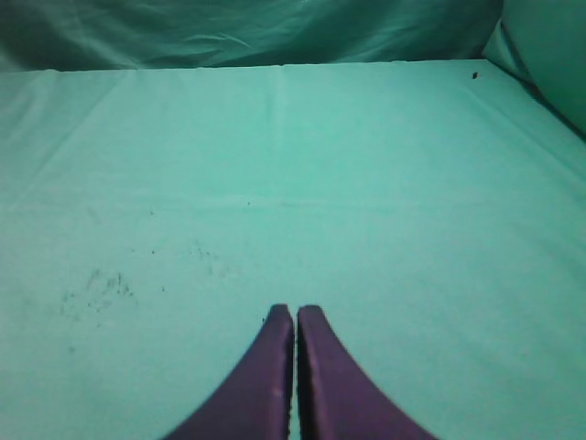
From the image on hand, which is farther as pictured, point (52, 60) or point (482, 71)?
point (52, 60)

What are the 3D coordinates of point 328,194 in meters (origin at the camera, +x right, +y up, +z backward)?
(0.030, 0.008, -0.411)

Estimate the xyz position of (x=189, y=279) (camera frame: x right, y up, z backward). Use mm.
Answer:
(-78, -56, -334)

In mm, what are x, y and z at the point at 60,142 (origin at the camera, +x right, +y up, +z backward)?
(-270, 71, -522)

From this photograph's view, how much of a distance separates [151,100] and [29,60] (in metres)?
0.303

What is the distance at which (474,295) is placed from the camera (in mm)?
306

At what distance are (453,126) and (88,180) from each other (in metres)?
0.392

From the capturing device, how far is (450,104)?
0.552m

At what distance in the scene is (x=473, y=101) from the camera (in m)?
0.554

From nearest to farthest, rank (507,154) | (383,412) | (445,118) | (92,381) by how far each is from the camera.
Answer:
(383,412), (92,381), (507,154), (445,118)

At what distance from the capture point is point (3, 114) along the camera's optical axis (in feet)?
1.962

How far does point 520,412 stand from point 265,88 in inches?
19.45

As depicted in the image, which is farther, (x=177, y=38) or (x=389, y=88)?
(x=177, y=38)

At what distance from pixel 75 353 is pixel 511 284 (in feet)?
0.957

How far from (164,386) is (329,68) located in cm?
52.4

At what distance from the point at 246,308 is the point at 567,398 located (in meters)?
0.194

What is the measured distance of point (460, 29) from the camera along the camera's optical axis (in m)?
0.663

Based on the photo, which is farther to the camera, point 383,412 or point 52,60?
point 52,60

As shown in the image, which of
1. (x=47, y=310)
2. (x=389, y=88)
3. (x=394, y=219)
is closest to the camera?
(x=47, y=310)

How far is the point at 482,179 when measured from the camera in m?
0.418

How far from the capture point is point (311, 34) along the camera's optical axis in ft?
2.265

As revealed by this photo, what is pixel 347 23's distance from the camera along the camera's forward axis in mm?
677

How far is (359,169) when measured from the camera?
444 mm
